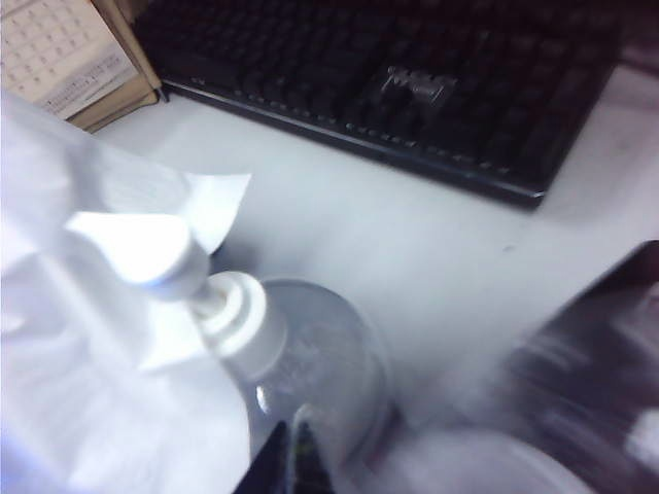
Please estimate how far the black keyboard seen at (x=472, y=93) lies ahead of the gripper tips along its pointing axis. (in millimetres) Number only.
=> 237
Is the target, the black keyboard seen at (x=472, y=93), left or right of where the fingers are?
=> right
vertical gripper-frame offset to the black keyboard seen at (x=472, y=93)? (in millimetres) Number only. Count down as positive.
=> -10
